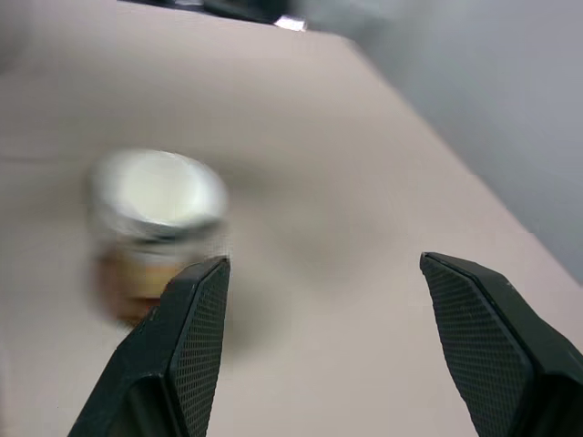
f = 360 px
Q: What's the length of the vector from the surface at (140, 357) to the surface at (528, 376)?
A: Approx. 6.5 centimeters.
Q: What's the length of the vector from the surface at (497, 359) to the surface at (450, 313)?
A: Approx. 2.0 centimeters.
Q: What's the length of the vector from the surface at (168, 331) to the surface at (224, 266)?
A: Approx. 3.4 centimeters.
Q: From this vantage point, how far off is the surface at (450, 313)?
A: Approx. 8.7 centimeters.
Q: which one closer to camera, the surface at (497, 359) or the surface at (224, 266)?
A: The surface at (497, 359).
